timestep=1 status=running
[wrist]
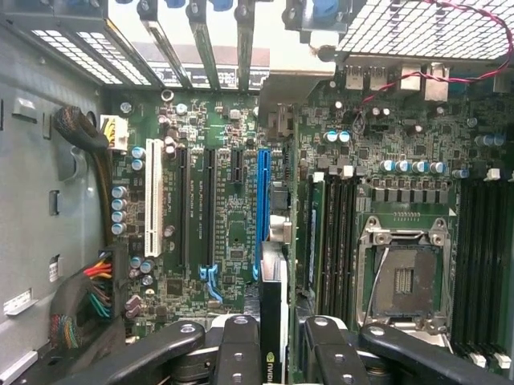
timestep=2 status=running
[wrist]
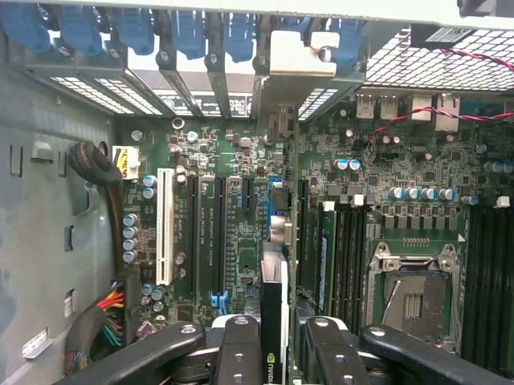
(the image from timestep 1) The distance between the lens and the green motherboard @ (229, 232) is 10 inches.
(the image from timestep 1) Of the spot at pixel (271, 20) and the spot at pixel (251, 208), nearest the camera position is the spot at pixel (271, 20).
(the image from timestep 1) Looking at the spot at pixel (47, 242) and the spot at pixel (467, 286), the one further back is the spot at pixel (467, 286).
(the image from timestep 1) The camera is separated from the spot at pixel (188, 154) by 9 inches.
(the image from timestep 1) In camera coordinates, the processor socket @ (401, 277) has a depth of 10 inches.
